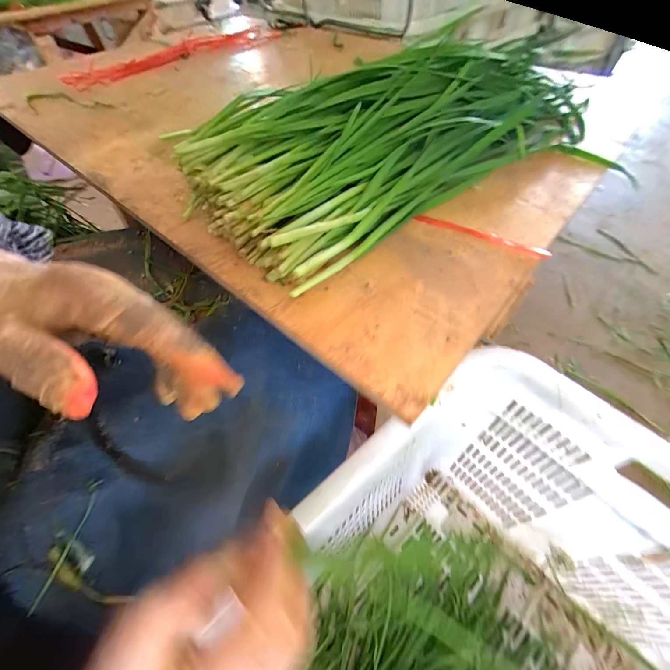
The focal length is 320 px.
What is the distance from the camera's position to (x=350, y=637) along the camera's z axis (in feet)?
1.552

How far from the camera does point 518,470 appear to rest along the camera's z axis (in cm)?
46.3

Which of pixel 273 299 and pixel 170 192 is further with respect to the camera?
pixel 170 192

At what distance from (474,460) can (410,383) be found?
42.0 cm

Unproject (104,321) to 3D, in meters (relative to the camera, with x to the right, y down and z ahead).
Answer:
(-0.110, -0.007, 0.154)

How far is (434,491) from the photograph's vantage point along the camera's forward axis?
0.597m

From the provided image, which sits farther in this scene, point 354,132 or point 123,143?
point 123,143

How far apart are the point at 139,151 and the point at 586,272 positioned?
3.729 ft

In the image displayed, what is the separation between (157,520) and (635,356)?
3.252ft

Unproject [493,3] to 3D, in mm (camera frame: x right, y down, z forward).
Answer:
(330, -691, 672)

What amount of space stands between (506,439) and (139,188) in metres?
0.543

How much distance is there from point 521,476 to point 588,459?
0.125 meters

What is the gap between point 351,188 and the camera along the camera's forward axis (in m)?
0.246

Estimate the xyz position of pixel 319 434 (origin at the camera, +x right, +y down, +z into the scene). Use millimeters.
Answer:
(-17, 110, 355)

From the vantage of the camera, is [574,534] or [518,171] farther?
[574,534]

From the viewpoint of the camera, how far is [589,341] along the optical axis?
2.614 ft

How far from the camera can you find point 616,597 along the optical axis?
440 millimetres

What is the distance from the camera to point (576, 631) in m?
0.489

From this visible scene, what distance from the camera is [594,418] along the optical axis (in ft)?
1.067

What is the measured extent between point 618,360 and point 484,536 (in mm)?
543

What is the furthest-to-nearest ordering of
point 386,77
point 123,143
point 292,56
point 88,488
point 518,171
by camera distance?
point 292,56
point 123,143
point 518,171
point 386,77
point 88,488

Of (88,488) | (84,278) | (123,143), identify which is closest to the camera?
(84,278)

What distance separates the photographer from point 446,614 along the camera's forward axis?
0.490 m
